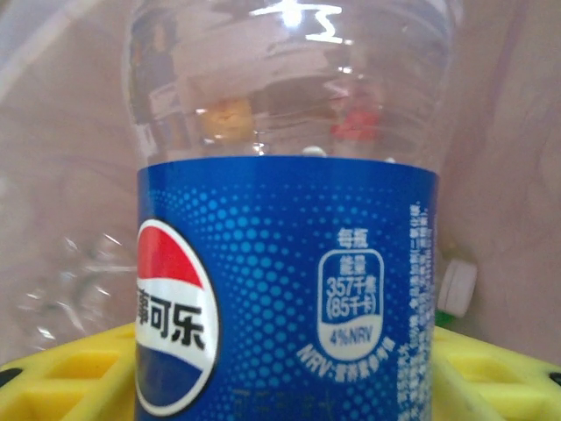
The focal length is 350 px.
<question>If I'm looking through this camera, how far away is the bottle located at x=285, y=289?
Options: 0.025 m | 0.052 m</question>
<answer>0.052 m</answer>
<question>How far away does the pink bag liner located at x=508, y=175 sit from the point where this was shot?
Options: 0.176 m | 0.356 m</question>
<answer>0.176 m</answer>
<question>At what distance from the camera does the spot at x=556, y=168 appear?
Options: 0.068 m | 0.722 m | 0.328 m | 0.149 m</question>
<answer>0.149 m</answer>
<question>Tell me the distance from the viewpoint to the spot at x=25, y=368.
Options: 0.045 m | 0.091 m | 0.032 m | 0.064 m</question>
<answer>0.064 m</answer>
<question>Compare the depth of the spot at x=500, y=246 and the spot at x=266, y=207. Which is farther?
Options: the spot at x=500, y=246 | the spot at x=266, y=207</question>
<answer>the spot at x=500, y=246</answer>
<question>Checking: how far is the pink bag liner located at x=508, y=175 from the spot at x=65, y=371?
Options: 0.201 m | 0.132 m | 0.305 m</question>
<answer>0.201 m</answer>
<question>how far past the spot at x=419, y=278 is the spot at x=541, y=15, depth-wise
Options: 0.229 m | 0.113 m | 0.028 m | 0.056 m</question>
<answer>0.056 m</answer>
